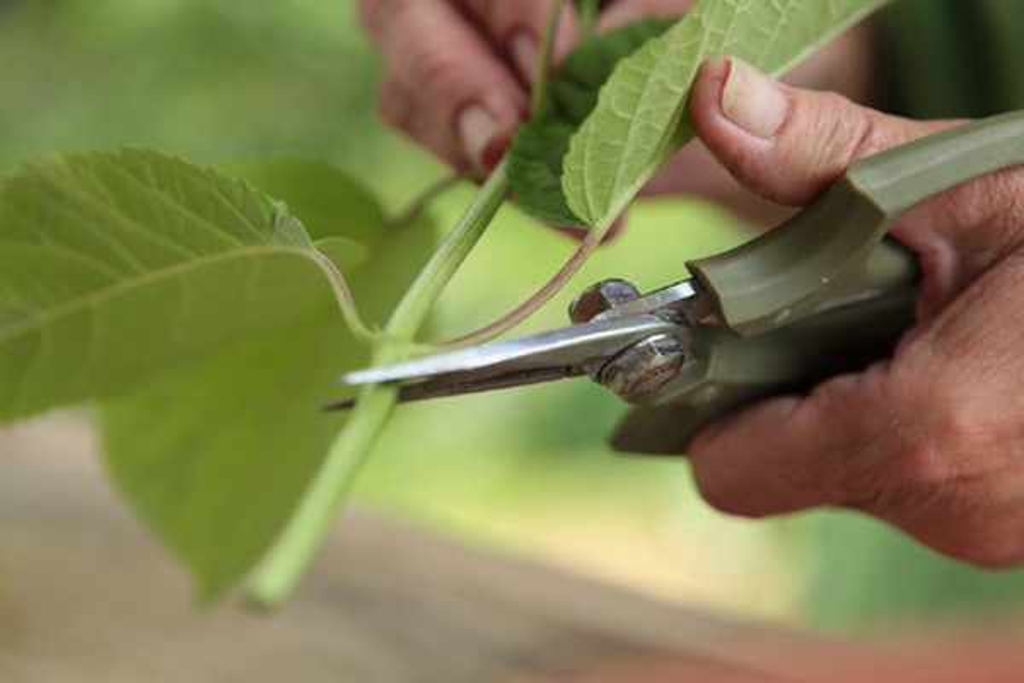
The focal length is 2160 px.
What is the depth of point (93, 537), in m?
0.597
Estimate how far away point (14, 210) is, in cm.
33.2
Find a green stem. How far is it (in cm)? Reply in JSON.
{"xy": [371, 405], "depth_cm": 32.2}
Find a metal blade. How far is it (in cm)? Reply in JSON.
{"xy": [523, 354], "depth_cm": 33.1}
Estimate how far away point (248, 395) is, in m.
0.441
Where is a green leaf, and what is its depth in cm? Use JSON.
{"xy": [255, 400], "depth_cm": 44.3}
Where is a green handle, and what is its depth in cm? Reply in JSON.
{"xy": [762, 367], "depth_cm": 38.8}
